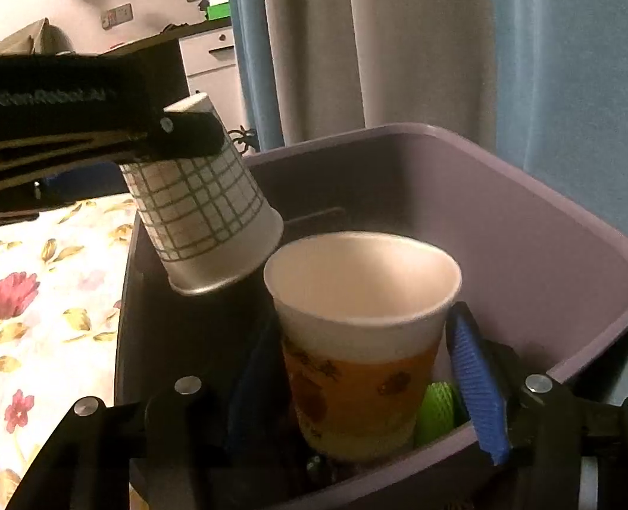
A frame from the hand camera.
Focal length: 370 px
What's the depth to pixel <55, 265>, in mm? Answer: 264mm.
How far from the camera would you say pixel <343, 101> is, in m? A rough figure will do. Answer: 0.35m.
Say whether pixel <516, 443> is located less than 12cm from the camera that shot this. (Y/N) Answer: Y.
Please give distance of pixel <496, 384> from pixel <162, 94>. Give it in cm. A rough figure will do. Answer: 150cm.
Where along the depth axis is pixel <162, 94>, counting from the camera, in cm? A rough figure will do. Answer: 126cm.
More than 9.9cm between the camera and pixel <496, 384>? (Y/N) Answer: N.
